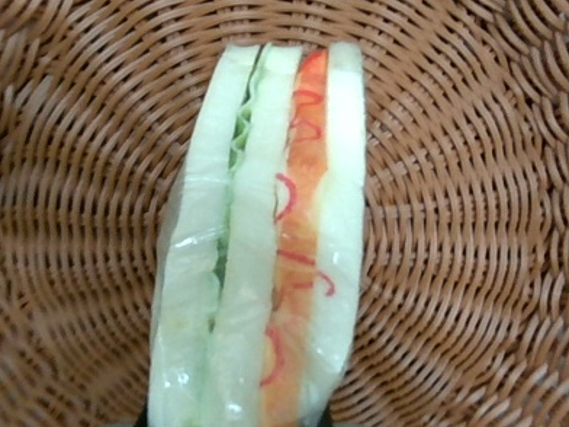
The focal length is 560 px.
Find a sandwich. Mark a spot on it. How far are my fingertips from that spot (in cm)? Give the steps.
Where the fingertips would meet: at (245, 401), depth ≈ 16.3 cm
Sandwich: at (262, 301), depth ≈ 13.4 cm
Ahead = object depth - fingertip depth = 13.4 - 16.3 = -2.9 cm
Right of the fingertips ≈ 0.6 cm
Down from the fingertips ≈ -3.3 cm
Straight-line distance = √(ahead² + right² + down²) = √((-2.9)² + 0.6² + (-3.3)²) = 4.4 cm
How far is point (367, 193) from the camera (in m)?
0.22
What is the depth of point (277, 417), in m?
0.13
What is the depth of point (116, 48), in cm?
20.9
